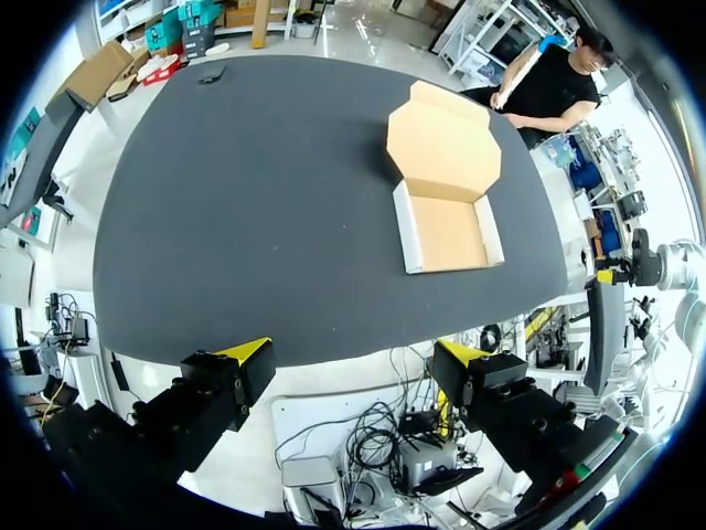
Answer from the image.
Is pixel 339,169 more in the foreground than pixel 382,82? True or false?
True.
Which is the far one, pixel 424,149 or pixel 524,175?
Pixel 524,175.
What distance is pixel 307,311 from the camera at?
About 0.298 meters.
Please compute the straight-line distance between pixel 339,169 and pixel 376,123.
About 0.158 meters.
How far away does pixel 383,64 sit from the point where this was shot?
About 1.732 meters.
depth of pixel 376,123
About 0.418 meters.
